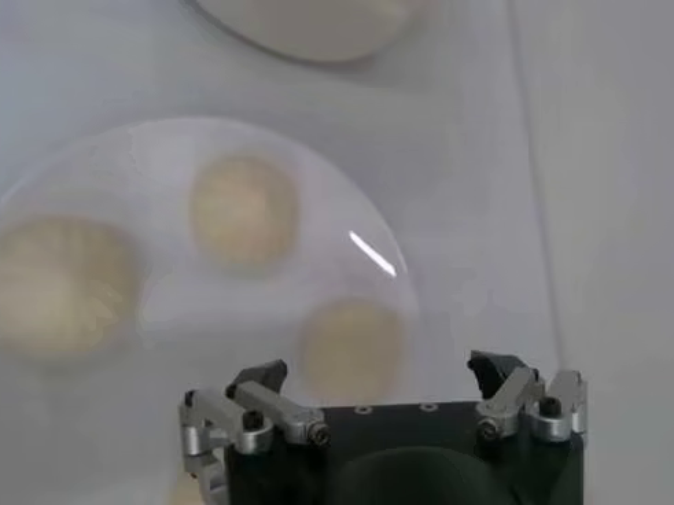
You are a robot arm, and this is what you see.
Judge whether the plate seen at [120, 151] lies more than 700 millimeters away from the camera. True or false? False
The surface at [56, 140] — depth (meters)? 0.310 meters
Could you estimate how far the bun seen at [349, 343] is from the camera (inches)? 14.7 inches
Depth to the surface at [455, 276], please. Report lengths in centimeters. 45.5 centimeters
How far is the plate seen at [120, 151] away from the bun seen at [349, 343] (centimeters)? 22.0 centimeters
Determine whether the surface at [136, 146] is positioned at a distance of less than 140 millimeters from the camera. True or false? False
